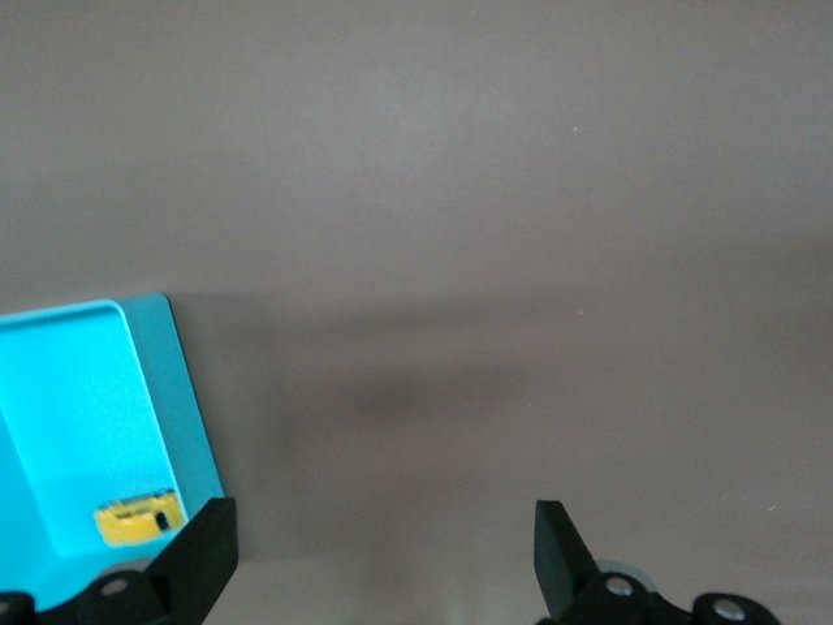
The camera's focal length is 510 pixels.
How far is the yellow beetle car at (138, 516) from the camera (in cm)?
58.0
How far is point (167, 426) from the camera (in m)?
0.487
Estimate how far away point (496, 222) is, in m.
0.539
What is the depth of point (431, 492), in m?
0.613
